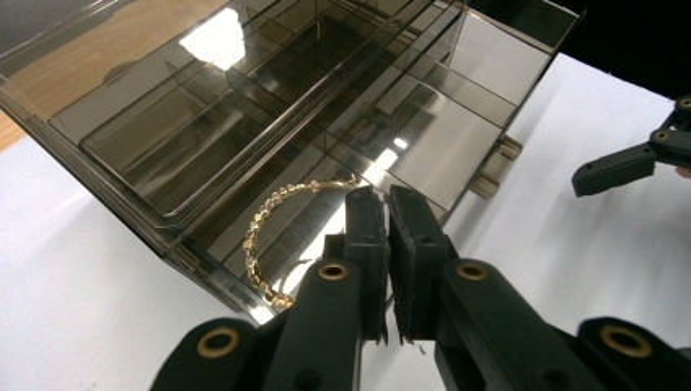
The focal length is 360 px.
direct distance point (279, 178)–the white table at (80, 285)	15 cm.
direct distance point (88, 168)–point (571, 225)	27 cm.
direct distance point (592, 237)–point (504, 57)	17 cm.
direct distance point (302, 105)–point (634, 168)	19 cm.
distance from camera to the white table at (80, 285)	21 cm.
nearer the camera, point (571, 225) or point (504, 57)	Point (571, 225).
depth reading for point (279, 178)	15 cm.
